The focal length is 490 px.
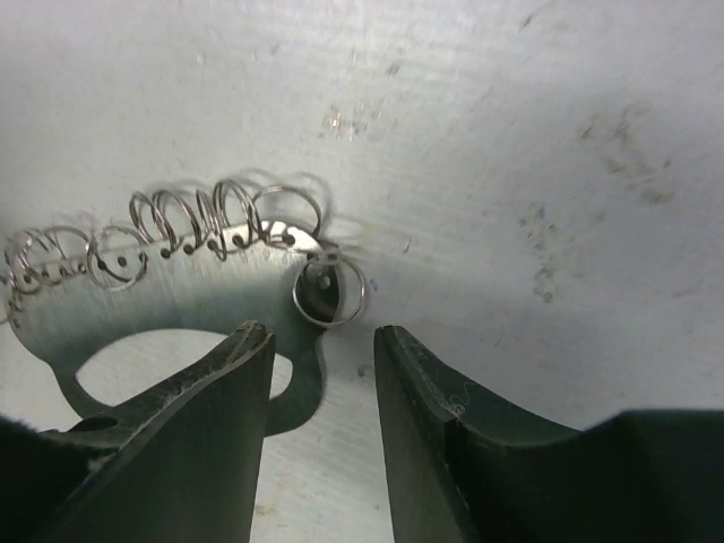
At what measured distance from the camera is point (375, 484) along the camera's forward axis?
0.181 metres

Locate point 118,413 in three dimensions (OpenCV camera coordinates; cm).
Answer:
(-3.9, 2.3, 7.6)

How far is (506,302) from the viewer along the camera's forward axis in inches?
5.95

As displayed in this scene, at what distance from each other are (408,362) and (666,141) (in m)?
0.090

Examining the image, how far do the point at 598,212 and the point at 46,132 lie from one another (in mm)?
188

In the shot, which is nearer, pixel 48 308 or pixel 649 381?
pixel 649 381

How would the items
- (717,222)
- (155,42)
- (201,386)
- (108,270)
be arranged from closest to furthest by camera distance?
(201,386) < (717,222) < (155,42) < (108,270)

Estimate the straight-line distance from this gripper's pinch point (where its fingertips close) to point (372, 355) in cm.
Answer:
2.6

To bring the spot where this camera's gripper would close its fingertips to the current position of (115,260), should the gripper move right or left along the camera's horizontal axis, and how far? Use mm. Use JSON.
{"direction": "left", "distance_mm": 81}

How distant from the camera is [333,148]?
0.493ft

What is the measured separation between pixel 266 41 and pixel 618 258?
120 mm

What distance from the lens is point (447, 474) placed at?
6.2 cm

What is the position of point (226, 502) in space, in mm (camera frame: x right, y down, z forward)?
(-25, 42, 88)

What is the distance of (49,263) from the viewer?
18.9cm

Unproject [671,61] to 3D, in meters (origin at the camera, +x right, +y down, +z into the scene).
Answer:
(0.077, -0.052, 0.125)

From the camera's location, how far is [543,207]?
141mm

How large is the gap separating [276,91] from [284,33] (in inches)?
0.65

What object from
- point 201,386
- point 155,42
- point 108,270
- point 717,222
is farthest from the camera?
point 108,270

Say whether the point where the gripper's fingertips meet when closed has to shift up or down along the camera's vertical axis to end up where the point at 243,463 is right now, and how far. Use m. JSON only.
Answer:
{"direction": "down", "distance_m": 0.023}

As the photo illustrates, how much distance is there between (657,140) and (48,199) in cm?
20.4

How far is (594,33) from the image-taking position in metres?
0.127

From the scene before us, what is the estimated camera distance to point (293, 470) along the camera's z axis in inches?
7.39

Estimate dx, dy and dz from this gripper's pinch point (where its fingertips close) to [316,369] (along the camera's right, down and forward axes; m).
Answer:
(-0.004, 0.017, 0.024)

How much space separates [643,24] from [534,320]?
82 mm

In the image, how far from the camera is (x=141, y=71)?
15.8 cm

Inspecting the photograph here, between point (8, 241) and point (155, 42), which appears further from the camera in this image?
point (8, 241)

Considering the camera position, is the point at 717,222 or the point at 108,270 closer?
the point at 717,222
